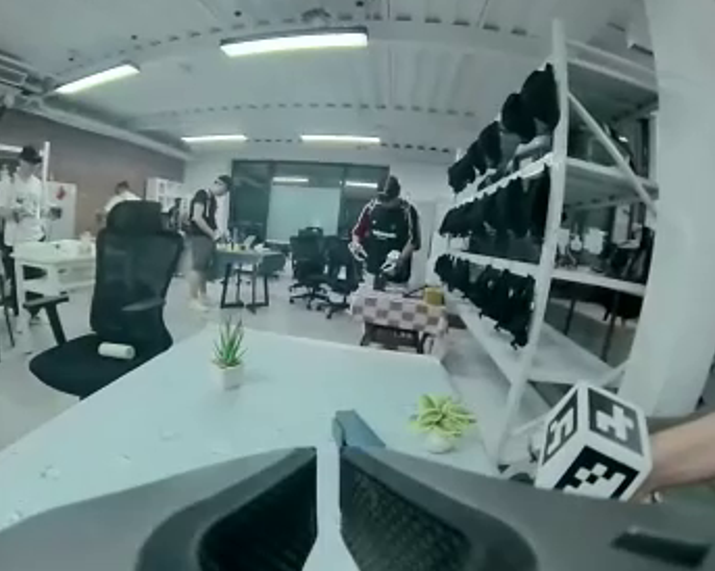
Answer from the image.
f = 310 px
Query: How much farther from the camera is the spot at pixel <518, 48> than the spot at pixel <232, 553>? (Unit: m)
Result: About 2.17 meters.
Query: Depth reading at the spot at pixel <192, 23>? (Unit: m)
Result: About 2.19 meters.
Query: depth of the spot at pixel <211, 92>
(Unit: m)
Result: About 3.64 meters.
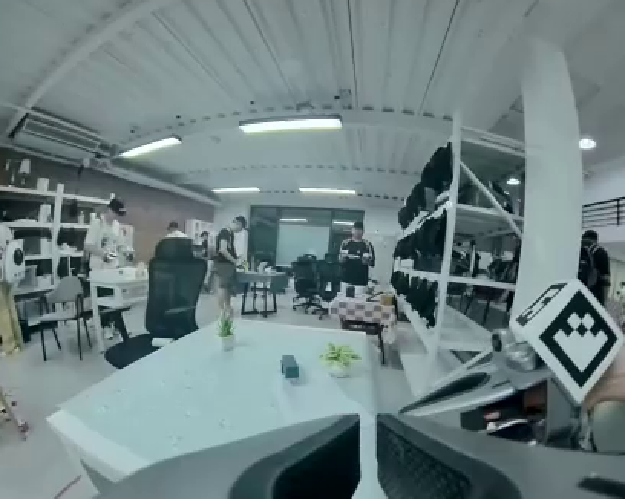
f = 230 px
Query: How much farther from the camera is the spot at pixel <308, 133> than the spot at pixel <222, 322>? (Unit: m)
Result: About 2.86 meters.
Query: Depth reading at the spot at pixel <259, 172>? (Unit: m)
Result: About 5.07 meters.
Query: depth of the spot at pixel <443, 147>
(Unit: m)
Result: About 1.23 meters.
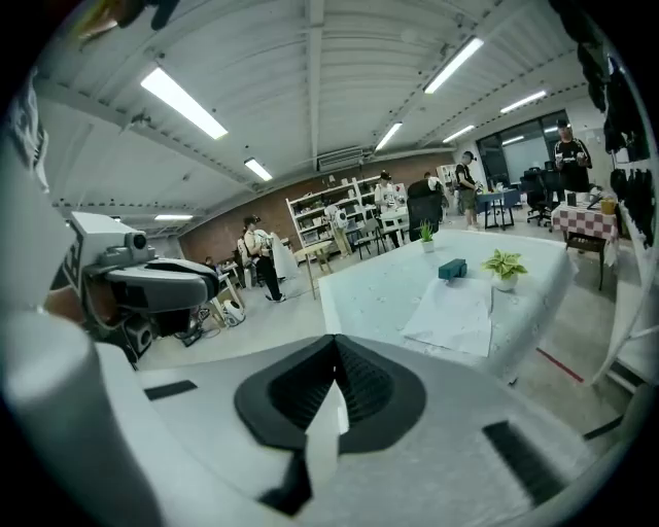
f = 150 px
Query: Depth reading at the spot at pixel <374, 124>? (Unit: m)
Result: About 2.89 meters.
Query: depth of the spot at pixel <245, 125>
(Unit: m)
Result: About 1.84 meters.
